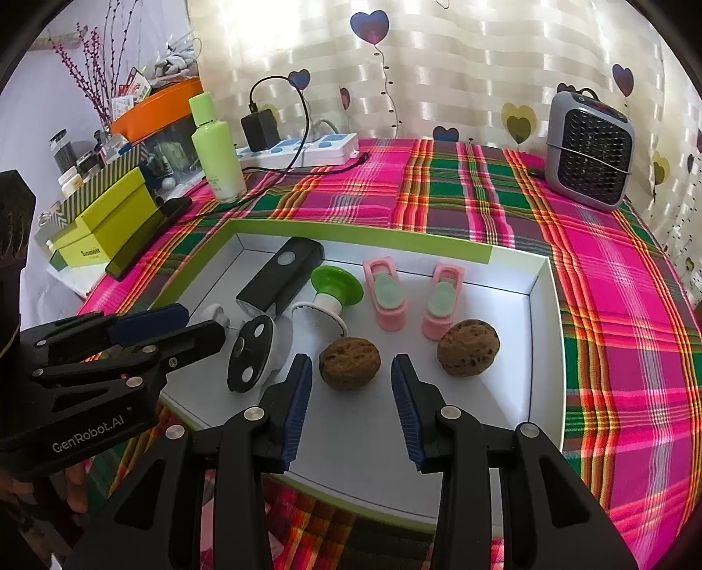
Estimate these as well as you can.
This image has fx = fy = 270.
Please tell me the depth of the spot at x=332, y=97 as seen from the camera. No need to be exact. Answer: Approximately 40 cm.
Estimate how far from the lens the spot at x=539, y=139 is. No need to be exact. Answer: Approximately 31 cm.
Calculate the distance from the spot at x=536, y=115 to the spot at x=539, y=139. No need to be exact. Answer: Approximately 4 cm.
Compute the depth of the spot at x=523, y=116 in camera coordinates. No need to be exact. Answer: Approximately 30 cm.
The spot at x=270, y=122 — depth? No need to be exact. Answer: Approximately 36 cm.
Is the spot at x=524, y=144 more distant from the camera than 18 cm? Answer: Yes.
